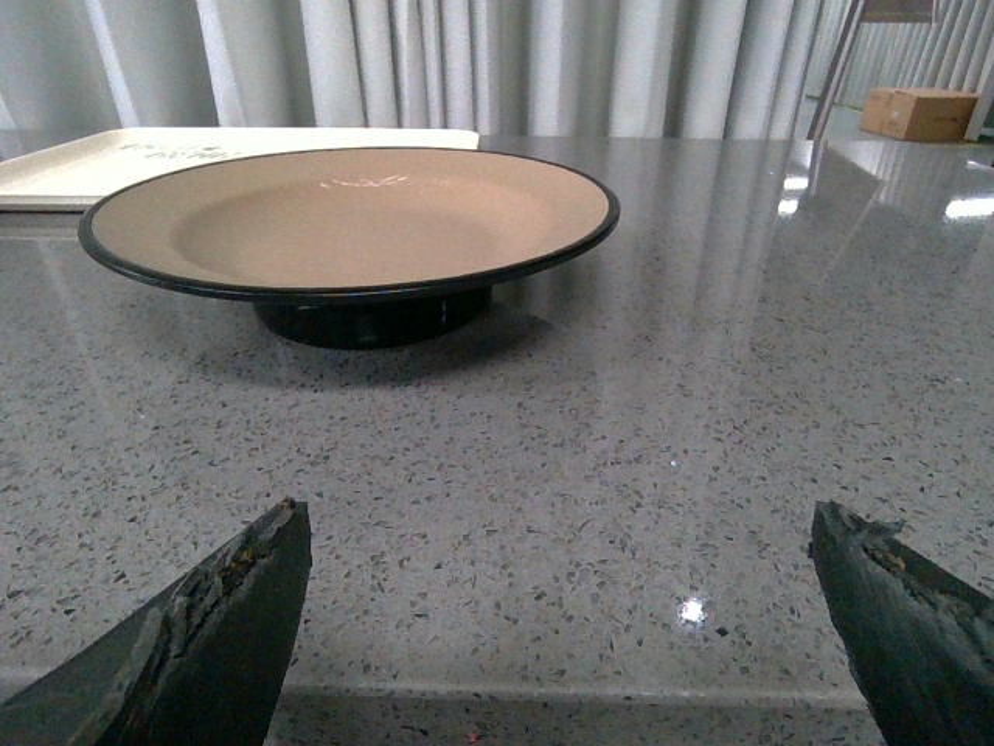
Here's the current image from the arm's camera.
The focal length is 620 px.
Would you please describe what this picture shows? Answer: A wide, round, pinkish-beige dish with a black rim and base sits on a speckled grey countertop, with a cream tray behind it, a cardboard box and pale curtains in the background, and two dark gripper fingers in the foreground.
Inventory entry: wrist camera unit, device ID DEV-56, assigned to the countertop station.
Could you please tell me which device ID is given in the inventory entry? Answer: DEV-56
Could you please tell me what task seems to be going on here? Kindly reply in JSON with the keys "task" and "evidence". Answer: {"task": "possibly preparing to handle tableware on a countertop, though no action is clearly under way", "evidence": "the gripper's fingers are empty and apart, with a round dish on the speckled surface ahead"}
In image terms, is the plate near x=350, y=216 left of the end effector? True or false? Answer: True
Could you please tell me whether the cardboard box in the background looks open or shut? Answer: It looks shut.
